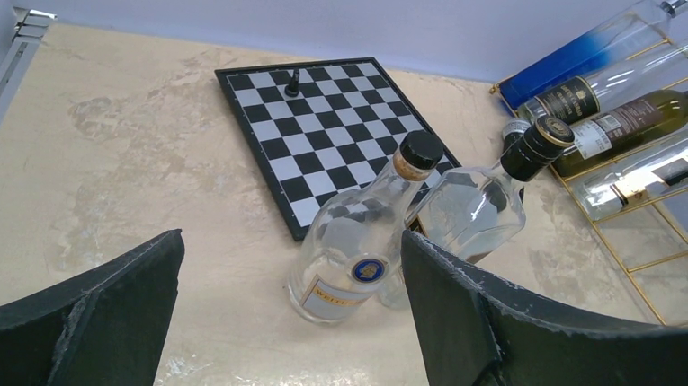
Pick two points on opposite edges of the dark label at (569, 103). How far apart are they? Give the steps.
True size ≈ 7.0 cm
Endpoints: (560, 84), (577, 120)
Size in the image = √((577 - 560)² + (120 - 84)²) = 40 px
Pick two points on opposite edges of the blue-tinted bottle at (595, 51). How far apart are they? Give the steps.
True size ≈ 7.5 cm
Endpoints: (586, 32), (604, 67)
Size in the image = √((604 - 586)² + (67 - 32)²) = 39 px
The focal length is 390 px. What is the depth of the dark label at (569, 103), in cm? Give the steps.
Depth = focal length · true size / size in the image = 390 · 7.0 / 40 = 68.2 cm
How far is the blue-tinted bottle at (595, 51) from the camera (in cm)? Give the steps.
Depth = focal length · true size / size in the image = 390 · 7.5 / 39 = 75.0 cm
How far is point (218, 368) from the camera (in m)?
0.374
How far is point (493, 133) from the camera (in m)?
0.736
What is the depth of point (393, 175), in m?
0.279
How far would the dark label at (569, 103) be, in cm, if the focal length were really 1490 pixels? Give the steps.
Depth = focal length · true size / size in the image = 1490 · 7.0 / 40 = 260.8 cm
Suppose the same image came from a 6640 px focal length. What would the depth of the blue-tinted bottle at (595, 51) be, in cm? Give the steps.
Depth = focal length · true size / size in the image = 6640 · 7.5 / 39 = 1276.9 cm
